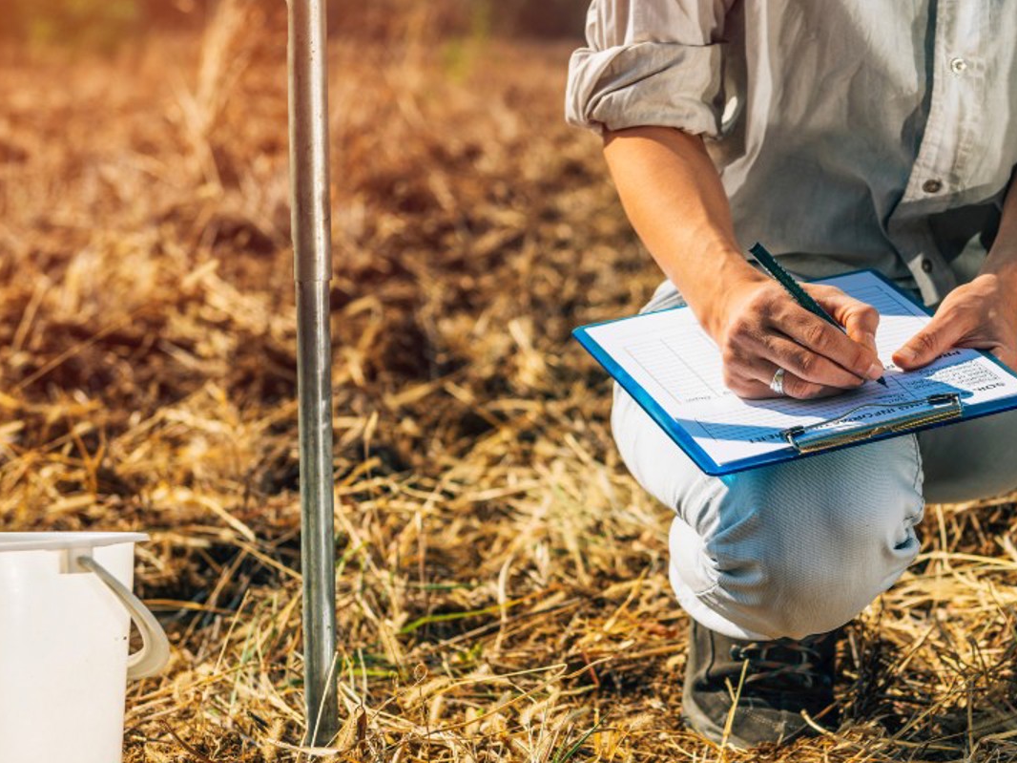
Check whether the distance from the camera to the clipboard clip at (872, 423) exceeds 3m.
Answer:
no
What is the true 3D distance from the black pen at (798, 290) to the shirt cuff at (645, 88)?
Answer:
about 0.22m
Depth estimate for the blue clipboard at (819, 432), please.
Answer:
about 1.41m
what is distance of the shirt cuff at (645, 88) to the camera
Answer:
about 1.62m
If you stretched a string from the blue clipboard at (819, 432) straight to the spot at (564, 618), how long would it be?
Answer:
about 0.59m
how far away is the white paper form at (762, 423) from the camera in this shot
Answer:
about 1.44m
Depth reading at the black pen at (798, 290)?
Answer:
about 1.50m
